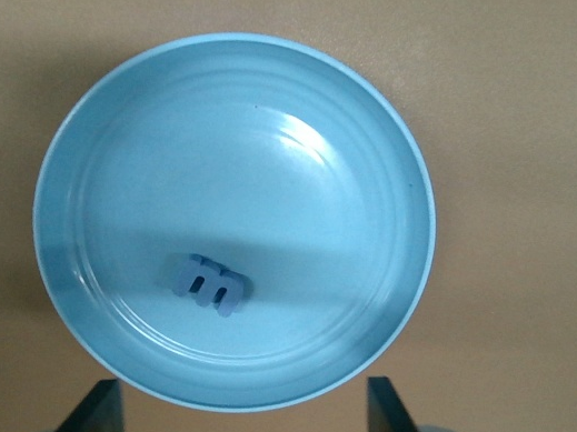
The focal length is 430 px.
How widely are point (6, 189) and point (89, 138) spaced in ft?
0.202

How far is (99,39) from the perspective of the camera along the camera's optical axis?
0.204 m

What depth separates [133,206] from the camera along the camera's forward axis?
0.222 metres

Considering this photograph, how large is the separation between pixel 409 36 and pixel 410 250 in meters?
0.108

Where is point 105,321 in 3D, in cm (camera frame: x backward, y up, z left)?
(-22.8, -5.8, 10.0)

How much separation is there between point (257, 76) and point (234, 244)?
0.088 m

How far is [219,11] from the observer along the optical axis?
206 millimetres

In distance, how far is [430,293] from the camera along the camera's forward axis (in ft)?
0.840

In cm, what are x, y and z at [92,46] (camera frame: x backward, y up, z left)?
(-20.5, 8.2, 9.4)

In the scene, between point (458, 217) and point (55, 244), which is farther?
point (458, 217)

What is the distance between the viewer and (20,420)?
0.844 feet

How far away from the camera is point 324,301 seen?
0.246 meters

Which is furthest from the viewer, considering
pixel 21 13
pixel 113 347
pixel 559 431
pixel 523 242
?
pixel 559 431

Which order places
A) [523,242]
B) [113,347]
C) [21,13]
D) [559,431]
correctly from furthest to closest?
[559,431] → [523,242] → [113,347] → [21,13]

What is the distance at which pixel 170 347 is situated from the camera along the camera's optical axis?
0.793ft

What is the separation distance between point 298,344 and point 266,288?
40mm

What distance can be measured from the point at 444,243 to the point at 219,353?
14.4 centimetres

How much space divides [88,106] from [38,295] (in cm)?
11.8

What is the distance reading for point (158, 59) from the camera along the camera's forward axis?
0.188 metres

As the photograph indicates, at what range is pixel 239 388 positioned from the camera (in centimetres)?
24.4

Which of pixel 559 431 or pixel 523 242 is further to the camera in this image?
pixel 559 431

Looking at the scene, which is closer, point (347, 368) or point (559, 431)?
point (347, 368)

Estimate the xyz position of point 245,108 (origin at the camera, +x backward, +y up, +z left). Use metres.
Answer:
(-0.214, 0.053, 0.022)
